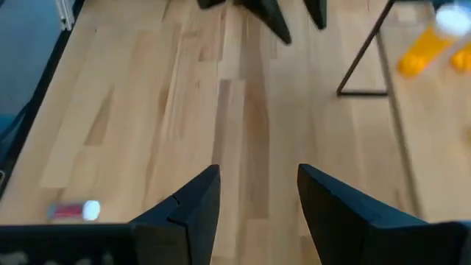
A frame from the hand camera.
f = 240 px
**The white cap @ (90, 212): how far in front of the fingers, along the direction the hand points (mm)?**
175 mm

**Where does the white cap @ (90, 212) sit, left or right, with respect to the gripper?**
Left

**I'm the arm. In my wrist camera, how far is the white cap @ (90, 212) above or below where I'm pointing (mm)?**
Down: 165 mm

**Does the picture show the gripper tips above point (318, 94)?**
No

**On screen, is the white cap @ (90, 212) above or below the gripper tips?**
Below

